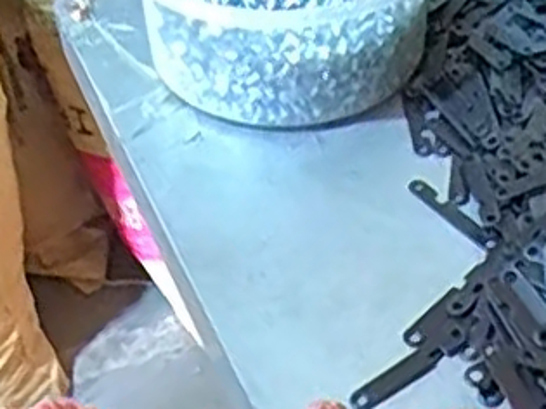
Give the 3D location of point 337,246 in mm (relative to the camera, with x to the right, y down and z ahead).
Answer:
(27, 18, 430)

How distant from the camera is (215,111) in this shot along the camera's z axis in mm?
486

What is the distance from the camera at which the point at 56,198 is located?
1532 mm

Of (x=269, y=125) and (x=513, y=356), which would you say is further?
(x=269, y=125)

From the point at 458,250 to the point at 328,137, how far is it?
98 mm

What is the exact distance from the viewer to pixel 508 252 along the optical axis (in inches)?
15.74

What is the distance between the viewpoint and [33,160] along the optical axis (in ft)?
4.993

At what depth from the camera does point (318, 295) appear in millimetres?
410

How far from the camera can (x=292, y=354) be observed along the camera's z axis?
0.389 m

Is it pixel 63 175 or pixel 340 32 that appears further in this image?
pixel 63 175

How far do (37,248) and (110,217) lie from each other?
0.121 m

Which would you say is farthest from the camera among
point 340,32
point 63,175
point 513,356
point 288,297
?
point 63,175

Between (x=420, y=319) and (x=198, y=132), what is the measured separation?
0.155m

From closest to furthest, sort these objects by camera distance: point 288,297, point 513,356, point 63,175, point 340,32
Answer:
point 513,356 < point 288,297 < point 340,32 < point 63,175

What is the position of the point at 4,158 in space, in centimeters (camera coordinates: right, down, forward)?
(-33.9, -5.9, 129.6)

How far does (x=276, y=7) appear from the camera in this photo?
18.97 inches

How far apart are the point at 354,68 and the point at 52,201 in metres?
1.127

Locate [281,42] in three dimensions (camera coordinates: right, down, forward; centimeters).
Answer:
(0.4, -7.5, 46.4)

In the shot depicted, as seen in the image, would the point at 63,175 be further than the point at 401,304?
Yes

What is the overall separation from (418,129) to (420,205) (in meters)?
0.052

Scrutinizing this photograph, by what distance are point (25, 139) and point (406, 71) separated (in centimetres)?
110.7

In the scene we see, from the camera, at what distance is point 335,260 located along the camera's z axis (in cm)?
42.4

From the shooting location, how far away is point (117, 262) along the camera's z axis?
1.544 metres
